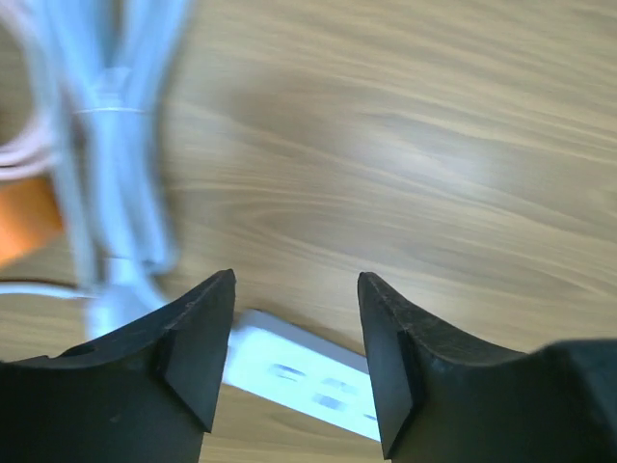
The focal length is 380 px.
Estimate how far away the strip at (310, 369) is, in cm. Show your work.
Actual size ≈ 5.1 cm
Endpoints: (295, 410), (323, 338)
Apparent size = √((323 - 295)² + (410 - 338)²) = 77 px
Depth = focal length × actual size / apparent size = 380 × 5.1 / 77 = 25.2 cm
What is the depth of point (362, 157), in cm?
23.4
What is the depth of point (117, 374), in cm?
6.1
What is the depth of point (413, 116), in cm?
23.2
